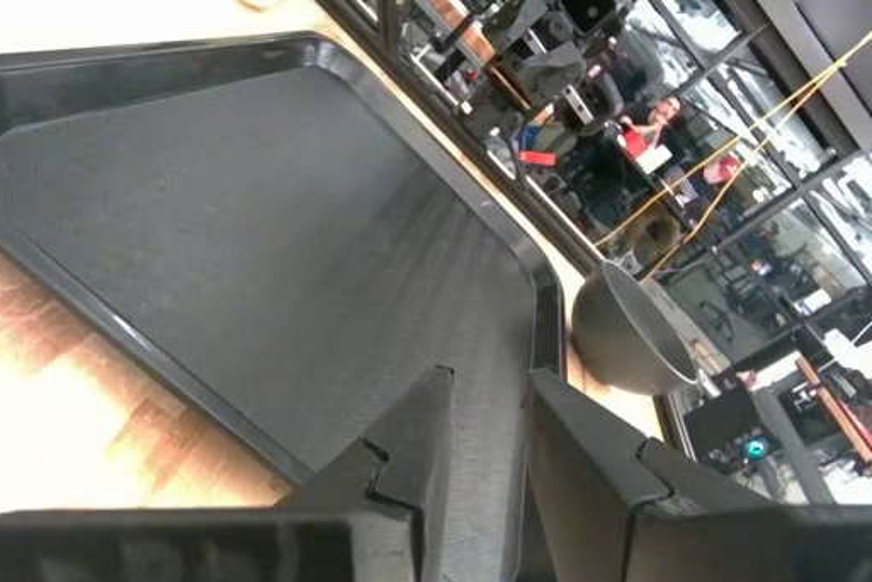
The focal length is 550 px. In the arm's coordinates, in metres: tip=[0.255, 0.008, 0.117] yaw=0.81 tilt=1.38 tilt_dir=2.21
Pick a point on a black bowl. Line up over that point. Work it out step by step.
Black bowl: at (634, 332)
Spot straight below the gripper: below the picture
Error right in the picture ≈ 0.269 m
Error up in the picture ≈ 0.314 m
Picture right, in the arm's axes = (cos(yaw), sin(yaw)) = (cos(0.81), sin(0.81)) = (0.689, 0.724)
Picture up, in the arm's axes = (-sin(yaw), cos(yaw)) = (-0.724, 0.689)
Move = error right · picture right + error up · picture up = 0.269 · (0.689, 0.724) + 0.314 · (-0.724, 0.689) = (-0.042, 0.411) m
Target = tip + move = (0.255, 0.008) + (-0.042, 0.411) = (0.213, 0.419) m
Distance to move = √((-0.042)² + 0.411²) = 0.413 m
Lined up before moving (within 0.02 m)? 0.413 ≥ 0.02, so no
